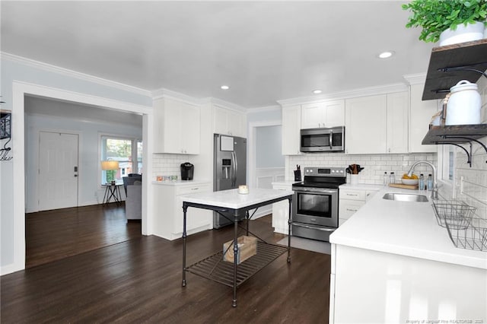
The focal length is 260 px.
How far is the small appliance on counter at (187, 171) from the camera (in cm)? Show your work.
Opposite edges: (187, 162), (187, 180)
True span ≈ 33.7 cm
Span in pixels = 180 - 162 = 18 px
Depth = focal length * true span / span in pixels = 260 * 33.7 / 18 = 486.8 cm
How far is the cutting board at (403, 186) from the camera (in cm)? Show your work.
Opposite edges: (388, 184), (418, 187)
True span ≈ 38.7 cm
Span in pixels = sqrt((418 - 388)^2 + (187 - 184)^2) = 30 px
Depth = focal length * true span / span in pixels = 260 * 38.7 / 30 = 335.4 cm
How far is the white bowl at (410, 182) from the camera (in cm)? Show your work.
Opposite edges: (401, 181), (418, 182)
True span ≈ 22.8 cm
Span in pixels = sqrt((418 - 401)^2 + (182 - 181)^2) = 17 px
Depth = focal length * true span / span in pixels = 260 * 22.8 / 17 = 348.7 cm
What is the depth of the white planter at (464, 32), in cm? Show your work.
Opposite edges: (439, 37), (484, 30)
True span ≈ 17.7 cm
Span in pixels = sqrt((484 - 439)^2 + (37 - 30)^2) = 46 px
Depth = focal length * true span / span in pixels = 260 * 17.7 / 46 = 100.0 cm
